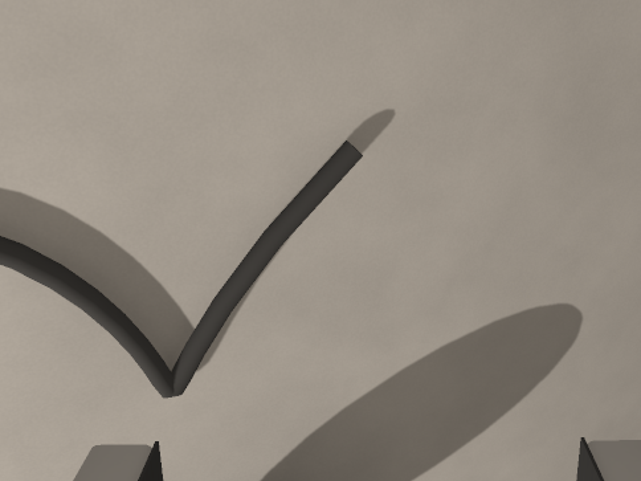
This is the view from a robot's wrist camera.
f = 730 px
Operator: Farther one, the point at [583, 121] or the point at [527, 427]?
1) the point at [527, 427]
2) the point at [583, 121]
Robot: 1)
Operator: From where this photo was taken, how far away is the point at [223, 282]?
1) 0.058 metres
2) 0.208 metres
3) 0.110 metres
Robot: 2)
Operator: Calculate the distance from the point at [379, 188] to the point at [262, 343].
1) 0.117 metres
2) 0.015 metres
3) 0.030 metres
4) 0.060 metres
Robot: 4)
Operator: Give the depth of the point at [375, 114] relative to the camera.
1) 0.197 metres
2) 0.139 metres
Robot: 1)
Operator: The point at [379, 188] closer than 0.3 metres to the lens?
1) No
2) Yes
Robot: 2)
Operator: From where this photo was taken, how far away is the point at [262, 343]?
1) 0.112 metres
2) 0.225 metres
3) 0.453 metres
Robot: 2)
